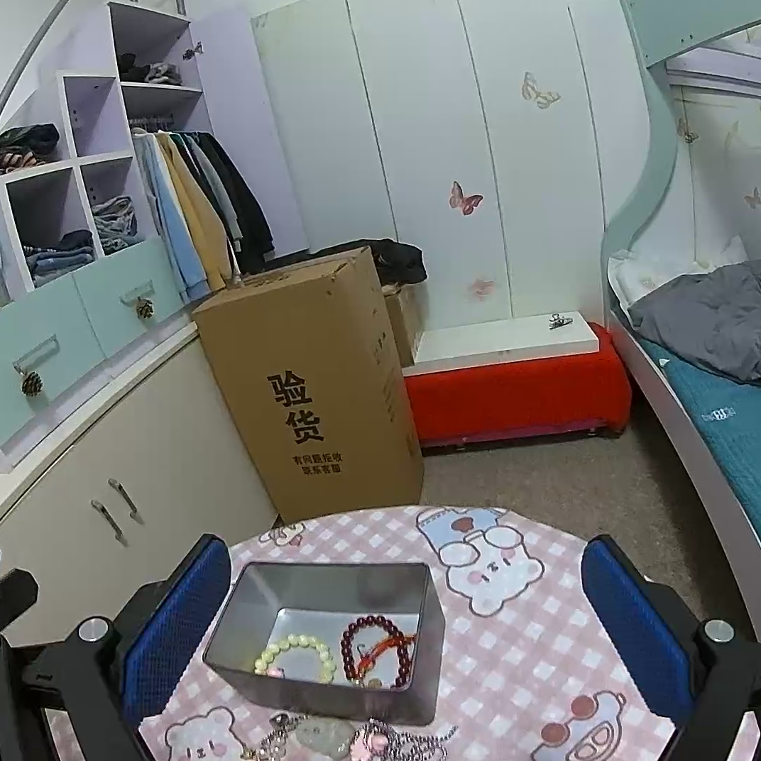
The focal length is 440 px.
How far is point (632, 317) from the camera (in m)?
1.27
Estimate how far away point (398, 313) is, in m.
1.39
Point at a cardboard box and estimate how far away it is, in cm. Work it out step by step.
Position in the image: (403, 304)
Edges: (398, 284), (415, 353)
Apparent size = sqrt((415 - 398)**2 + (353 - 284)**2) = 71 px
True size ~ 24.9 cm
Depth = focal length * true size / apparent size = 440 * 24.9 / 71 = 154.3 cm
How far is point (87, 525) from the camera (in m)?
0.69
